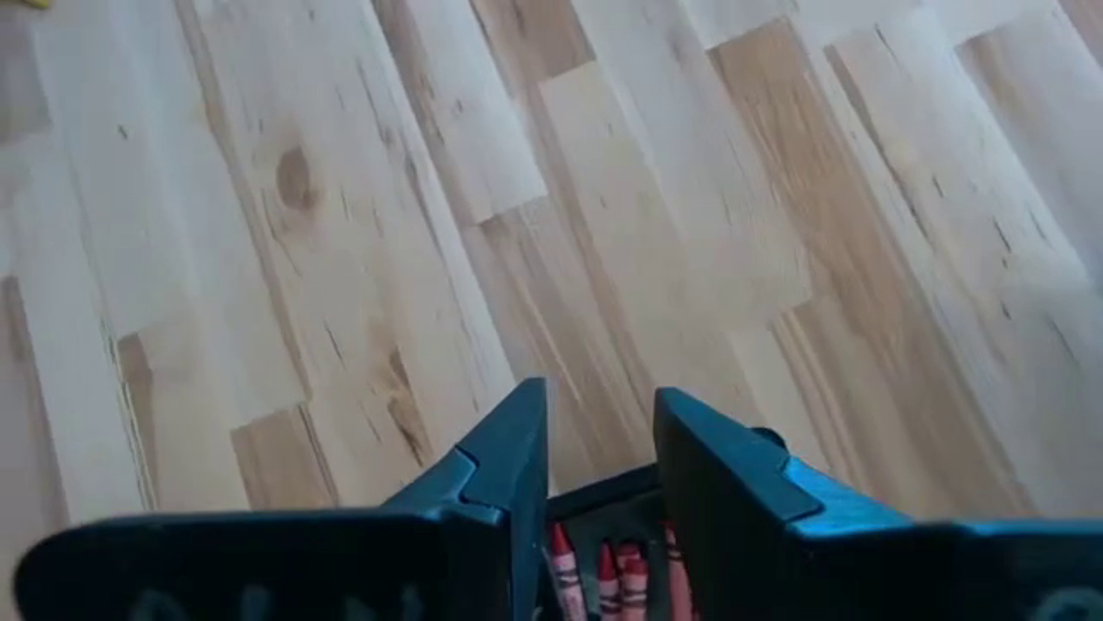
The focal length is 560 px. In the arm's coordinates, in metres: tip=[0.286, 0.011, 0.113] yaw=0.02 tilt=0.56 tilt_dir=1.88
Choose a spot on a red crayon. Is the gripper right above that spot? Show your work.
Red crayon: pixel (569, 583)
Spot straight below the gripper: (641, 407)
Error right in the picture: about -0.028 m
Error up in the picture: about -0.066 m
Picture right, in the arm's axes = (cos(yaw), sin(yaw)) = (cos(0.02), sin(0.02)) = (1.000, 0.020)
Picture up, in the arm's axes = (-sin(yaw), cos(yaw)) = (-0.020, 1.000)
Move = error right * picture right + error up * picture up = -0.028 * (1.000, 0.020) + (-0.066) * (-0.020, 1.000) = (-0.027, -0.067) m
New position = tip + move = (0.286, 0.011) + (-0.027, -0.067) = (0.259, -0.056) m
Distance to move = sqrt((-0.027)^2 + (-0.067)^2) = 0.072 m
Lined up (within 0.02 m)? 0.072 >= 0.02, so no
